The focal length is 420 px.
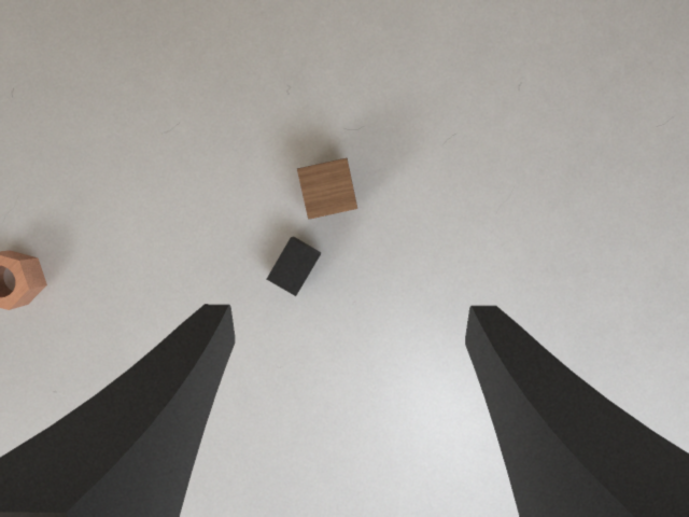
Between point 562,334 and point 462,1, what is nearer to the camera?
point 462,1

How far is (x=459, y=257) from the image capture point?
0.282 m

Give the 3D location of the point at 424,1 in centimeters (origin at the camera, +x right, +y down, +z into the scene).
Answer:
(5.0, -16.1, 26.6)

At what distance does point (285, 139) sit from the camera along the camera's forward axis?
0.272m

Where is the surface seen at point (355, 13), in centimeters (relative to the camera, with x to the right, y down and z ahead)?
(0.7, -15.4, 26.6)

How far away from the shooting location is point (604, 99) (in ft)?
0.901

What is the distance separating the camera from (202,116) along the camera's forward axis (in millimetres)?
270

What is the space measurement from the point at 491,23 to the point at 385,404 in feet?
0.848

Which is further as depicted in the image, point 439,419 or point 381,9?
point 439,419

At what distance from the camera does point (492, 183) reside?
278mm

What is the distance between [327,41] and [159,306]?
203 mm

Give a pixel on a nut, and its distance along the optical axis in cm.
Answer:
(25, 279), 26.0 cm

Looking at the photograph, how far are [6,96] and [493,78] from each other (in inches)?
12.11

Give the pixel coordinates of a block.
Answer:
(327, 189)

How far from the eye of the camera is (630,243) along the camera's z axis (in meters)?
0.284

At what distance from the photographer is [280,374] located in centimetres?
28.7

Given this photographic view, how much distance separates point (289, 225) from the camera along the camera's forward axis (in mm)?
278

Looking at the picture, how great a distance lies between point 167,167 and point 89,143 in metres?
0.050
